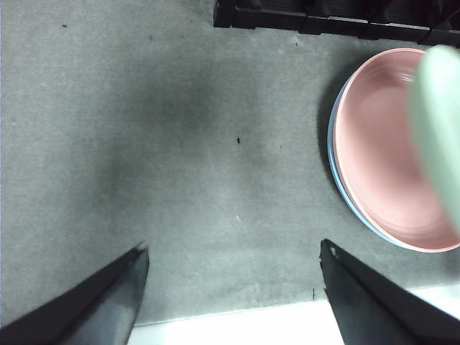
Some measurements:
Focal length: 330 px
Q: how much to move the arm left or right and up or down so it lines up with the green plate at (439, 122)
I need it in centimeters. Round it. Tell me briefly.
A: Just 14 cm to the right and 2 cm up.
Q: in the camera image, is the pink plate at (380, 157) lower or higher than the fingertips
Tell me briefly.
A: The pink plate at (380, 157) is higher in the camera image.
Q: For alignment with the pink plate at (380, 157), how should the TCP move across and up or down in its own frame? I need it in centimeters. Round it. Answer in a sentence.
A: The in-plane displacement from the gripper axis to the pink plate at (380, 157) amounts to 15 cm to the right and 3 cm down.
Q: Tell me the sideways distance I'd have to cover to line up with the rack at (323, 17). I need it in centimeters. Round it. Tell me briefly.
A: Roughly 9 cm to the right.
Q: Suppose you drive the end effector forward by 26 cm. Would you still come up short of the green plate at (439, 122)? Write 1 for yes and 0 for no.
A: 0
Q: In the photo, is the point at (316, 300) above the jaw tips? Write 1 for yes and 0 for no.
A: 0.
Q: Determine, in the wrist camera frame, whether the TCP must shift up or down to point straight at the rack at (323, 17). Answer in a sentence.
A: It's up.
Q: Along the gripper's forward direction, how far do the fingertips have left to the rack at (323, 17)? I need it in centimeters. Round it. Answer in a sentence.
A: It's 25 cm.
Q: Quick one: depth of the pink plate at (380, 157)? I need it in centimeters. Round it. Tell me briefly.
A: 33 cm.
